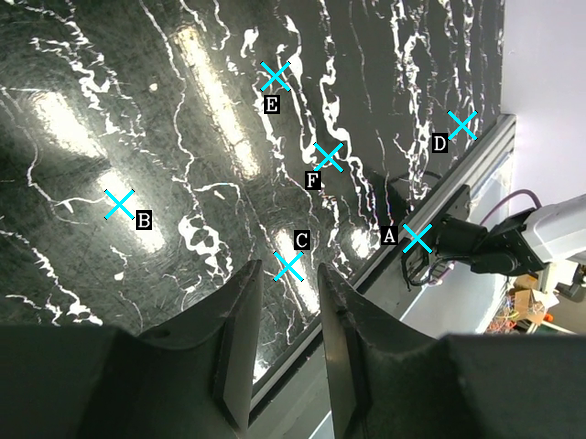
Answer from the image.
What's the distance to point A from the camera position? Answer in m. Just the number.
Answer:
0.524
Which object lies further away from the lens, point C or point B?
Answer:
point C
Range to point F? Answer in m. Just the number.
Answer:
0.349
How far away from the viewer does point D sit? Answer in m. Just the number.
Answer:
0.532
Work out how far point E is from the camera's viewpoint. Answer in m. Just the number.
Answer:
0.281
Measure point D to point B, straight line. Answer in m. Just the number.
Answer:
0.494
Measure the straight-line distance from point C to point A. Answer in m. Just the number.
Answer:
0.254
